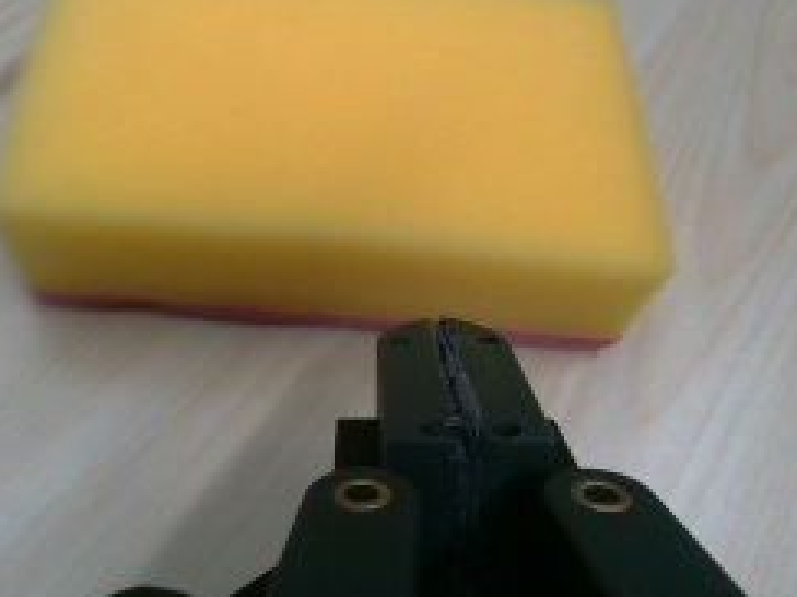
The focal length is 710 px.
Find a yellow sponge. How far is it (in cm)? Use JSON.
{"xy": [329, 139], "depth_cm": 12.2}
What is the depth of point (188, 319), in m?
0.133
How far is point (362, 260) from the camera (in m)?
0.120
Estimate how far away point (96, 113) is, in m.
0.116
